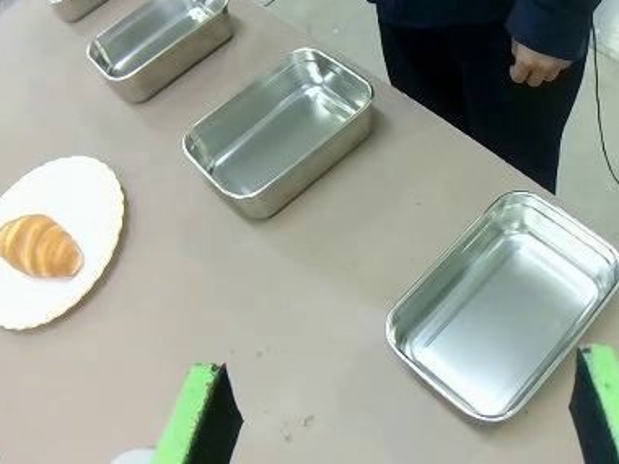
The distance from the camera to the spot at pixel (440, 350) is 0.481 m.
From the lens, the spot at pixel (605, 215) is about 1.441 m away.
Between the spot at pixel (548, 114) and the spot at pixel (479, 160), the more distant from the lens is the spot at pixel (548, 114).
